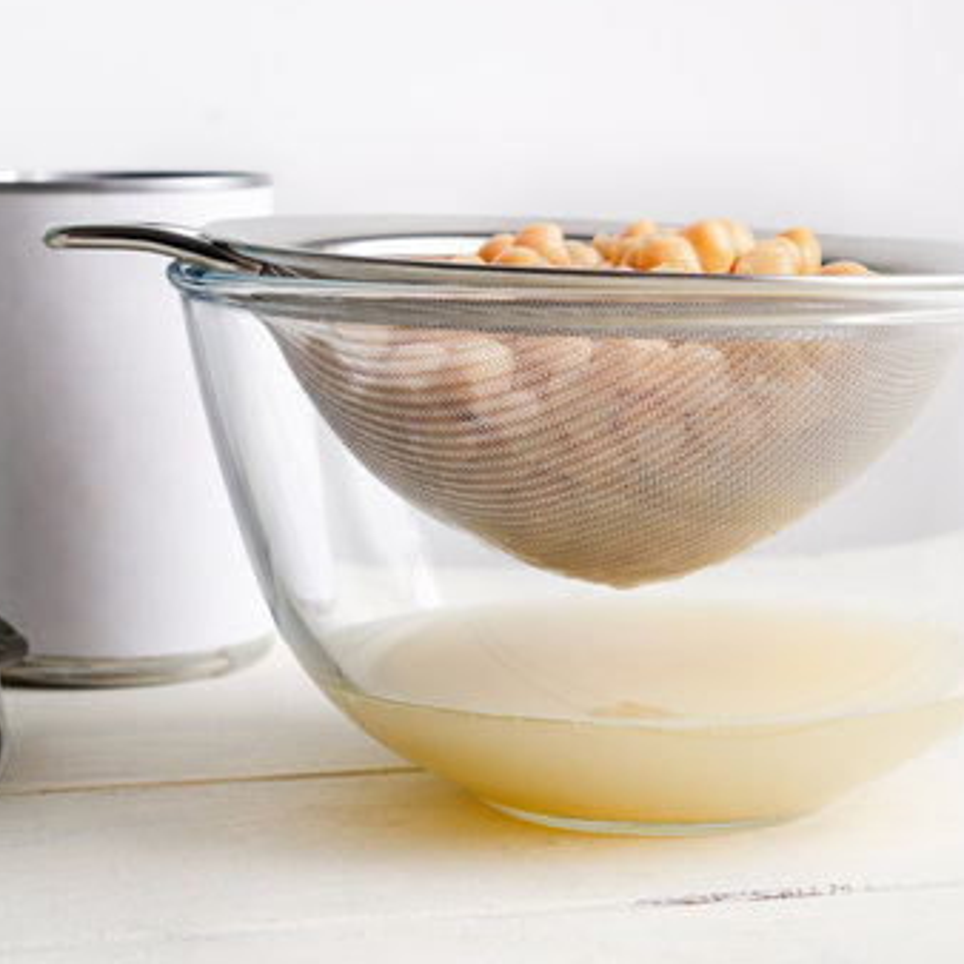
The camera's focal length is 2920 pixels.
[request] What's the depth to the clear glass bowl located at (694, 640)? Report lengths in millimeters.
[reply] 560 mm
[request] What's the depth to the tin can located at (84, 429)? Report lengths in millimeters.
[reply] 662 mm
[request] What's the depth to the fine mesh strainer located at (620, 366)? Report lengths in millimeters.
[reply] 527 mm
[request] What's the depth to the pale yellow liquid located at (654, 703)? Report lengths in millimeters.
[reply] 539 mm
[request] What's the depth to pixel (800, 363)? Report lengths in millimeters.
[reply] 529 mm
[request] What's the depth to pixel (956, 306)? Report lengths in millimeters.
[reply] 519 mm
